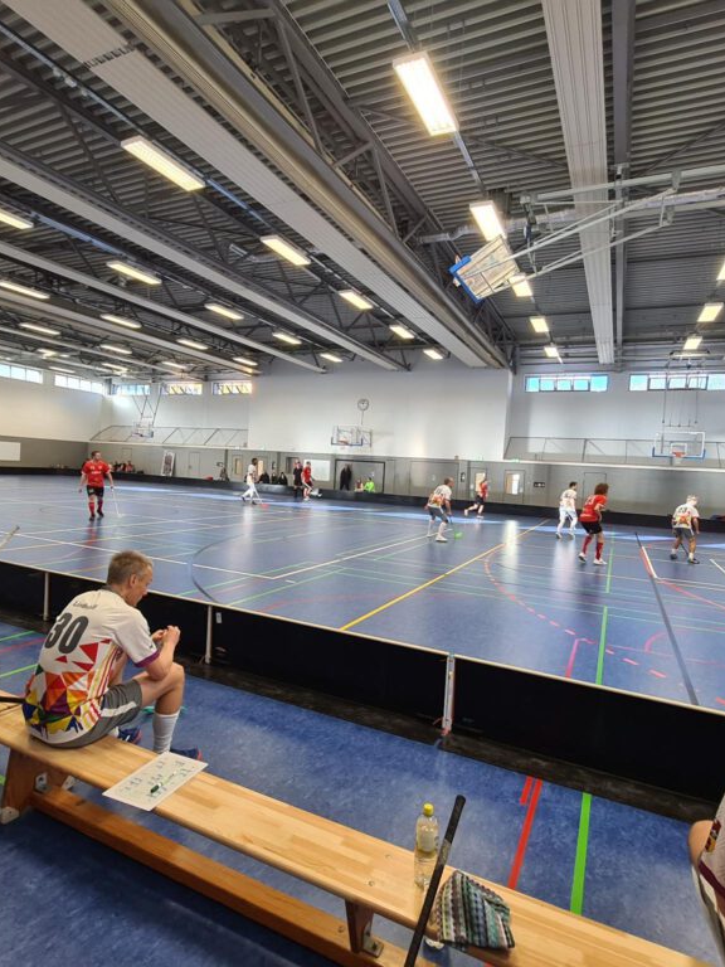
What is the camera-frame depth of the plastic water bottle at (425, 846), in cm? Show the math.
Edge pixels: (428, 801), (422, 890)
True size across the view ≈ 34.5 cm
Size in the image = √((428 − 422)² + (890 − 801)²) = 89 px
Focal length ≈ 520 px
Depth = focal length × true size / size in the image = 520 × 34.5 / 89 = 201.6 cm
